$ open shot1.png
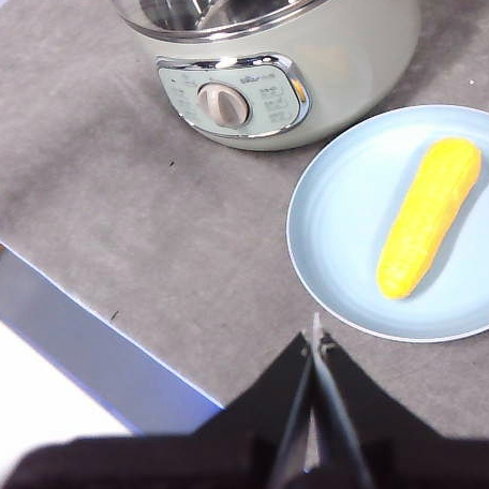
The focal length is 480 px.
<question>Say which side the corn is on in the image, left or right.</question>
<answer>right</answer>
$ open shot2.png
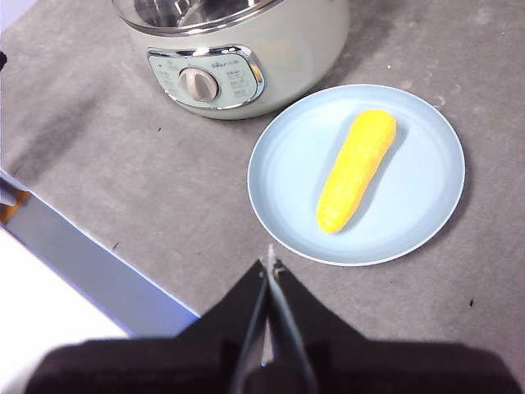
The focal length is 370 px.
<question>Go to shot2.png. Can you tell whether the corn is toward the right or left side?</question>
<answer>right</answer>
